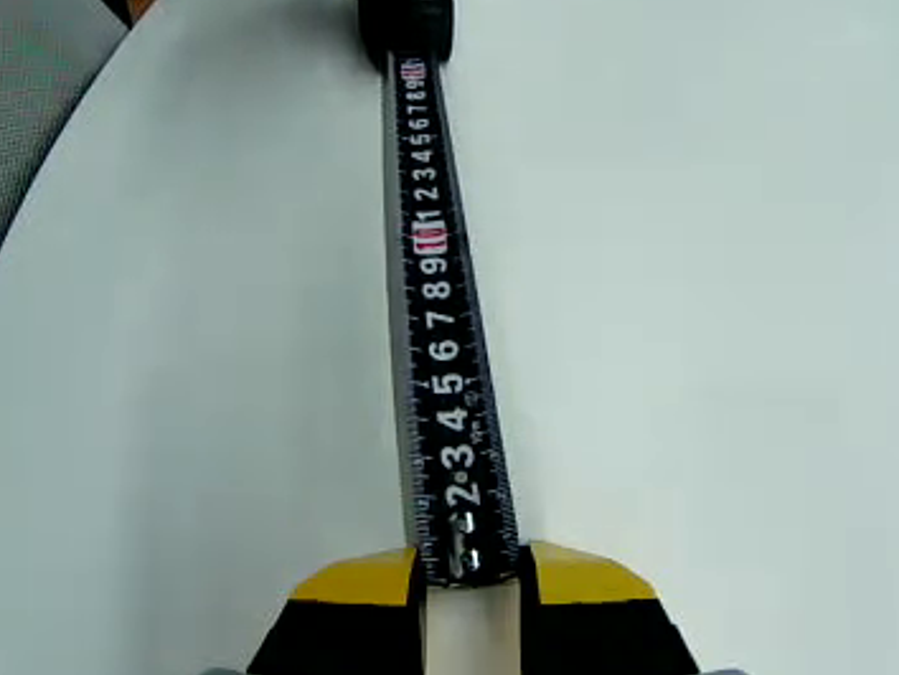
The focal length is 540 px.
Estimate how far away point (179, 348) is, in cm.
16.3
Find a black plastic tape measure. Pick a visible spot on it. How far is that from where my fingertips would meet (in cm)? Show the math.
Where the fingertips would meet: at (475, 544), depth ≈ 12.5 cm
Black plastic tape measure: at (458, 485), depth ≈ 11.6 cm
Ahead = object depth − fingertip depth = 11.6 − 12.5 = -0.9 cm
Right of the fingertips ≈ -0.4 cm
Down from the fingertips ≈ -1.9 cm
Straight-line distance = √(ahead² + right² + down²) = √((-0.9)² + (-0.4)² + (-1.9)²) = 2.1 cm
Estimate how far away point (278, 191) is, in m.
0.200
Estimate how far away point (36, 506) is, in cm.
13.2
